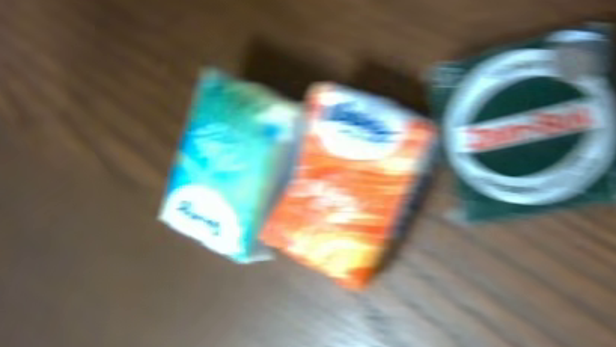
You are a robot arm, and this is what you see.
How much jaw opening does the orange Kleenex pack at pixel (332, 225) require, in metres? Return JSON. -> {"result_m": 0.048}
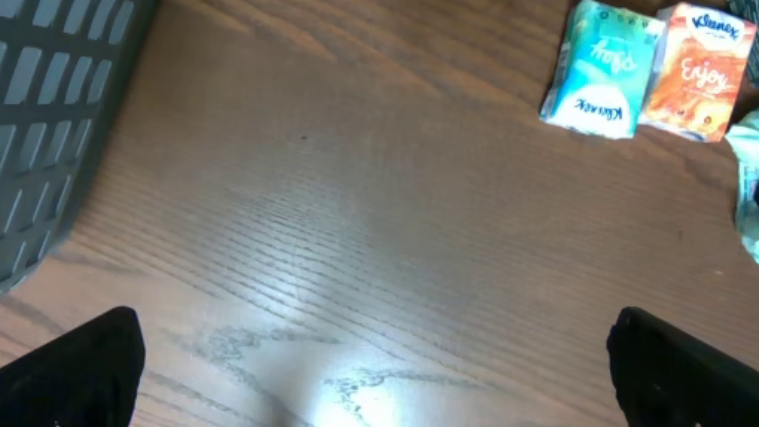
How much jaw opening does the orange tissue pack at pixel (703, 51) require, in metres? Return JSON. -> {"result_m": 0.051}
